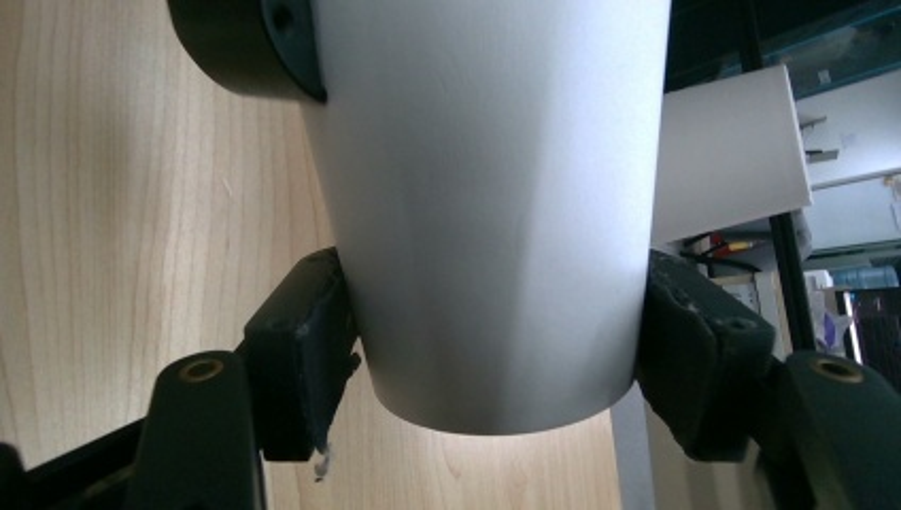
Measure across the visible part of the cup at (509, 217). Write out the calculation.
Actual size ≈ 5.4 cm
Opposite edges: (330, 217), (651, 217)
Size in the image = 651 - 330 = 321 px
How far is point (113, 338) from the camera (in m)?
0.164
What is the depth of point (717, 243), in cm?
357.8
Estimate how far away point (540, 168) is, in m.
0.064
